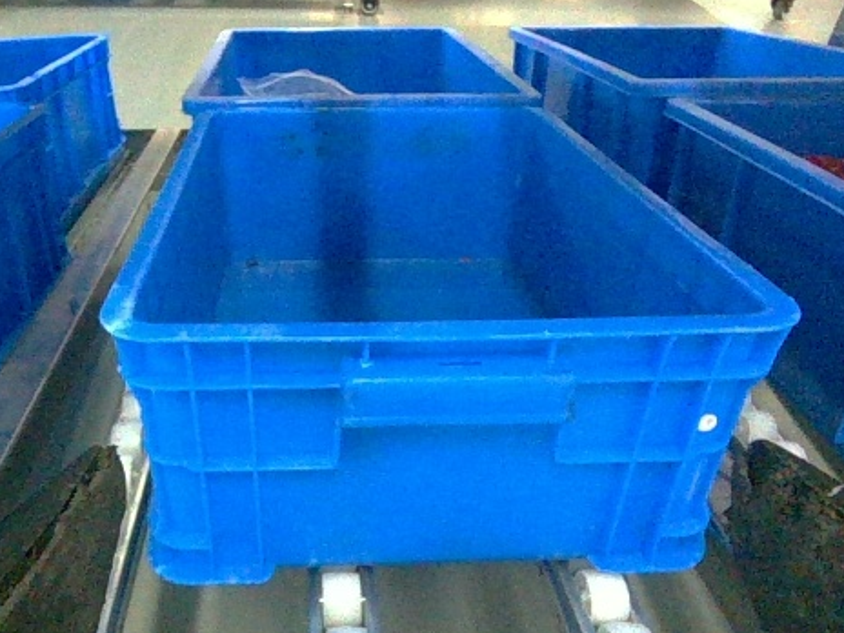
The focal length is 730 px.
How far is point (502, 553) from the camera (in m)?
0.399
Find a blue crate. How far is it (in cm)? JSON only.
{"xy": [313, 261], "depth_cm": 76.4}
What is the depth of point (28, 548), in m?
0.084
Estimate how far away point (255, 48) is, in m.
1.074
